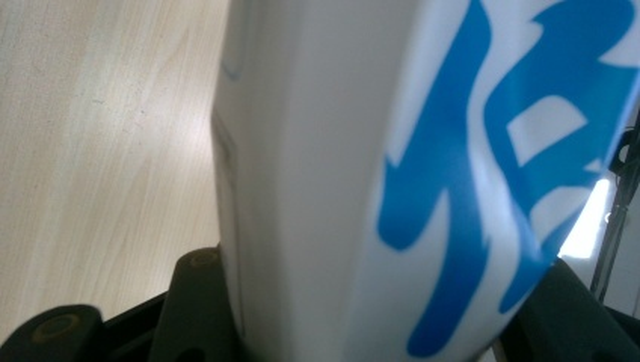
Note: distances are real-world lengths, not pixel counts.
**How much distance lies between pixel (41, 160) and pixel (103, 125), point to point?**
1.4 in

**How far does the camera sit from pixel (76, 227)?**
6.3 in

**Range to pixel (43, 141)?**
5.2 in

**Could you estimate how far pixel (41, 160) is from the camera?**
5.2 in

**At what distance from the camera does pixel (47, 106) appear?**
5.1 in

**distance from camera to pixel (103, 125)?**
6.3 in

**camera to pixel (222, 297) distance pls**
2.6 in

